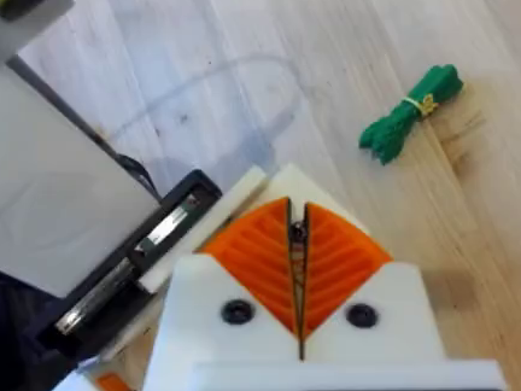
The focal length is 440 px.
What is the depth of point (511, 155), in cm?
37.4
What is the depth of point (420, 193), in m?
0.374
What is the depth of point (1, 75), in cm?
13.7
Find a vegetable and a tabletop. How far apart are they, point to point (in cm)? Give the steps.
Vegetable: at (409, 112), depth ≈ 36.3 cm
Tabletop: at (505, 240), depth ≈ 36.2 cm
Difference in the image plane ≈ 13.2 cm
Depth difference = 36.3 - 36.2 = 0.1 cm
Total distance = √(difference in the image plane² + depth difference²) = √(13.2² + 0.1²) = 13.2 cm
